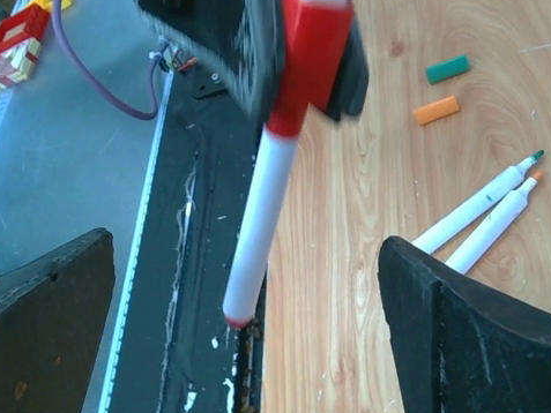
(1) Compared with pixel [46, 185], is pixel [0, 28] closer to the camera? Yes or no?
Solution: no
(2) Which one is more distant from the lens: pixel [191, 384] or pixel [58, 212]? Reply in plain English.
Solution: Looks like pixel [58, 212].
(3) How far from the camera would you say pixel [534, 233] is, in inches? Reply in plain English.
Solution: Depth: 12 inches.
(4) pixel [336, 369] or pixel [265, 213] nearer to camera
Reply in plain English.
Solution: Pixel [265, 213], it seems.
